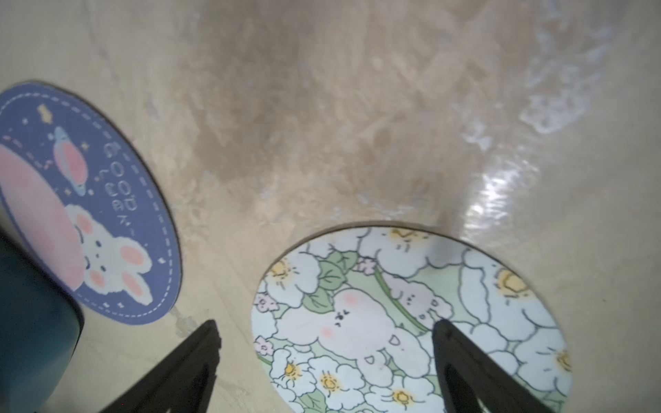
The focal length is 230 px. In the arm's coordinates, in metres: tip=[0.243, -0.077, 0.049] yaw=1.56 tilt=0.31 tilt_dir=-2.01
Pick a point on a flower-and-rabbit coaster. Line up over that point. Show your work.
Flower-and-rabbit coaster: pixel (411, 322)
Spot straight below the gripper: (348, 275)
Gap right in the picture: about 0.037 m
Gap up in the picture: about -0.023 m
Picture right, in the arm's axes = (cos(yaw), sin(yaw)) = (cos(1.56), sin(1.56)) = (0.011, 1.000)
Picture up, in the arm's axes = (-sin(yaw), cos(yaw)) = (-1.000, 0.011)
Move = gap right * picture right + gap up * picture up = 0.037 * (0.011, 1.000) + (-0.023) * (-1.000, 0.011) = (0.023, 0.037) m
Target = tip + move = (0.243, -0.077) + (0.023, 0.037) = (0.266, -0.040) m
Distance to move = sqrt(0.023^2 + 0.037^2) = 0.044 m
Already lined up (within 0.02 m)? 0.044 >= 0.02, so no
